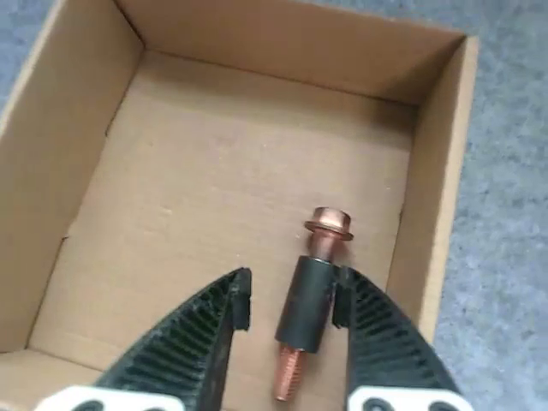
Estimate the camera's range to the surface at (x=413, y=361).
85 millimetres or so.
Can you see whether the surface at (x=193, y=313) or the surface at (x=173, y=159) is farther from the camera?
The farther one is the surface at (x=173, y=159).
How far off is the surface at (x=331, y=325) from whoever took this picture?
159 millimetres or so.
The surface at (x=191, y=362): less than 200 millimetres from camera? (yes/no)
yes
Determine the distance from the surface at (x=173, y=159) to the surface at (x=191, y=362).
About 115 millimetres, straight-line.
